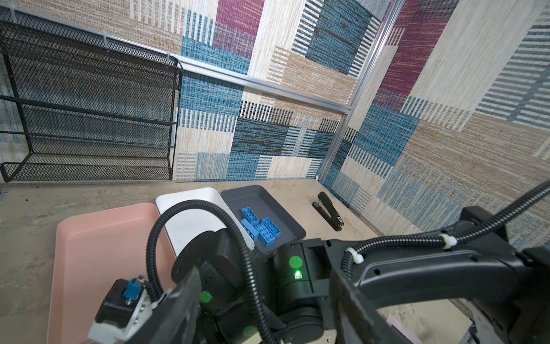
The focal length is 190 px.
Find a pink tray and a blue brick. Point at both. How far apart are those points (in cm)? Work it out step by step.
Pink tray: pixel (102, 239), depth: about 44.3 cm
Blue brick: pixel (266, 221), depth: about 61.2 cm
Gap across the image: about 38.1 cm
Depth gap = 61.2 - 44.3 = 16.9 cm
Total distance = sqrt(gap across the image^2 + depth gap^2) = sqrt(38.1^2 + 16.9^2) = 41.7 cm
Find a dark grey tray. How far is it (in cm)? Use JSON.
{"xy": [253, 196], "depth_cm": 75.5}
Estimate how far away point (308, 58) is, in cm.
73.7
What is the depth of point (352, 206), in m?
0.955
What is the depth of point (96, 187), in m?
0.575
